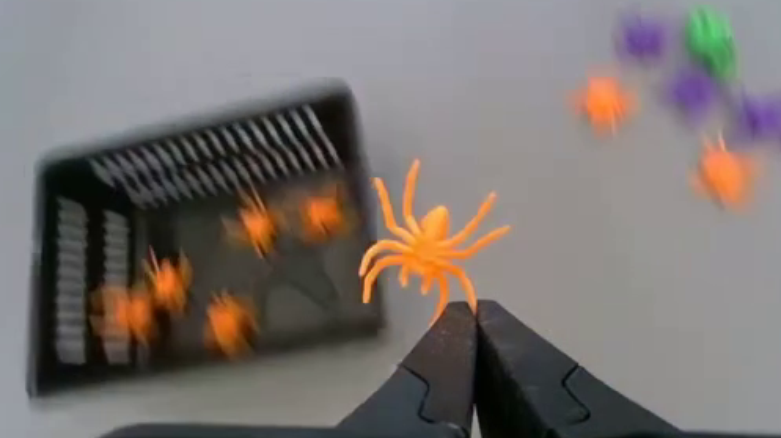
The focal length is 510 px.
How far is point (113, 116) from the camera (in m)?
0.303
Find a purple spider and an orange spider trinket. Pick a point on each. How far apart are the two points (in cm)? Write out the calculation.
Purple spider: at (764, 118), depth: about 24.0 cm
Orange spider trinket: at (728, 170), depth: about 23.7 cm
Gap across the image: about 3.2 cm
Depth gap = 24.0 - 23.7 = 0.3 cm
Straight-line distance = sqrt(gap across the image^2 + depth gap^2) = sqrt(3.2^2 + 0.3^2) = 3.2 cm
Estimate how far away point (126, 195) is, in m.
0.264
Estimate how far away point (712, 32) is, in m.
0.251
